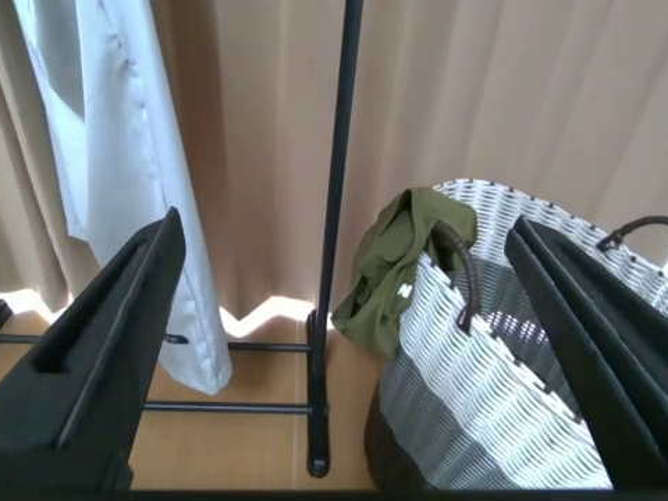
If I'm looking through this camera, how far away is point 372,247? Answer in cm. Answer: It's roughly 56.8 cm from the lens.
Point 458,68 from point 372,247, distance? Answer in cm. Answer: roughly 45.0 cm
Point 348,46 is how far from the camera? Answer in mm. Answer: It's 565 mm away.
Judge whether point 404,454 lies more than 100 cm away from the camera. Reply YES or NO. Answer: NO
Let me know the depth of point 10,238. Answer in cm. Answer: The depth is 86.1 cm.
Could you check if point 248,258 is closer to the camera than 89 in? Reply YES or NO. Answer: YES
